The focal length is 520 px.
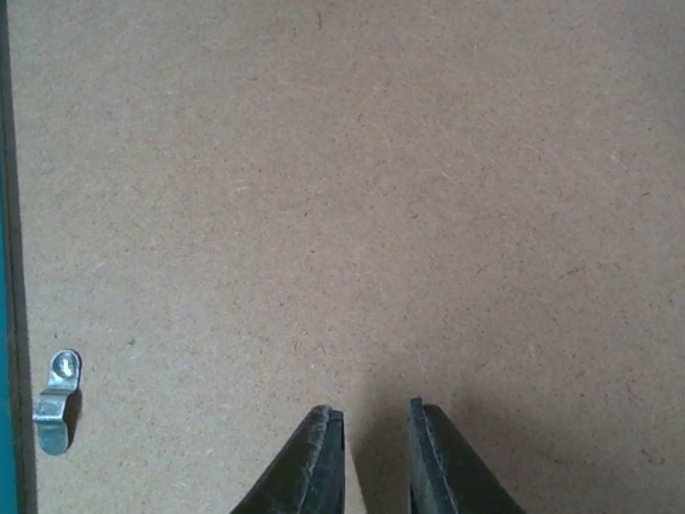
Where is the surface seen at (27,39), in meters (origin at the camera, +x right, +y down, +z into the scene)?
(-0.085, -0.059, 0.145)

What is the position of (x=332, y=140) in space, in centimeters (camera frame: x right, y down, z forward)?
(-0.2, -2.6, 11.9)

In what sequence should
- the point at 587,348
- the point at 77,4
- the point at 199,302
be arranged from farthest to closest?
1. the point at 77,4
2. the point at 199,302
3. the point at 587,348

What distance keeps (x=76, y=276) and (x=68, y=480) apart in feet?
0.149

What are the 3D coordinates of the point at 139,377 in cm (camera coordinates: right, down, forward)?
(-4.5, 2.7, 11.8)

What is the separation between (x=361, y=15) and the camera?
12.6 cm

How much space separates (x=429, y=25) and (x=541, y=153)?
4.2 cm

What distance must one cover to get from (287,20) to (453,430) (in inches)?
4.10

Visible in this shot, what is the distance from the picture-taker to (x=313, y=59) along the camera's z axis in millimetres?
126

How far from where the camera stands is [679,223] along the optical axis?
98 mm

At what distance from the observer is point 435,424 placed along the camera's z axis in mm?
82

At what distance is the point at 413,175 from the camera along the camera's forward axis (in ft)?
0.369

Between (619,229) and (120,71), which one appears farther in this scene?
(120,71)

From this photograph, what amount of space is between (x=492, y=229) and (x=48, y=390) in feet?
0.345

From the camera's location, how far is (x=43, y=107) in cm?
13.9

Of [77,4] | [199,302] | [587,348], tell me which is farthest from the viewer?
[77,4]

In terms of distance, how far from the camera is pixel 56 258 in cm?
12.9

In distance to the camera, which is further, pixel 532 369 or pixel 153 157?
pixel 153 157

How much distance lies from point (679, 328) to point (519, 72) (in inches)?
2.49

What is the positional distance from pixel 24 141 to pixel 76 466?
8.2 cm

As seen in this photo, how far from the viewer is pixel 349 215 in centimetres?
11.3

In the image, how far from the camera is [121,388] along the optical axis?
11.9 centimetres

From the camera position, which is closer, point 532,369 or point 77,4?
point 532,369
